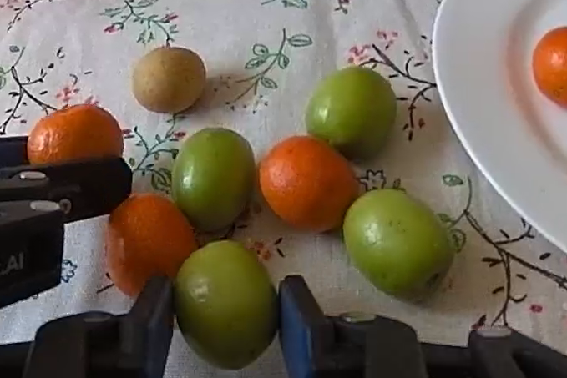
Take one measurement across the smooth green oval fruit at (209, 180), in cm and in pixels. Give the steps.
Real size ~ 2.7 cm
Endpoints: (172, 180), (255, 180)
Size in the image = 255 - 172 = 83 px
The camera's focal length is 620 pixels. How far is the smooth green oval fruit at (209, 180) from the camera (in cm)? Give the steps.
Distance from the camera = focal length * real size / size in the image = 620 * 2.7 / 83 = 20.2 cm
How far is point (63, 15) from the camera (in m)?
0.313
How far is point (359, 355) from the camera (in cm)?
9.4
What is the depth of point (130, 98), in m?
0.264
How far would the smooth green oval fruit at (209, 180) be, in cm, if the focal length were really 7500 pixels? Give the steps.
Distance from the camera = focal length * real size / size in the image = 7500 * 2.7 / 83 = 244.0 cm
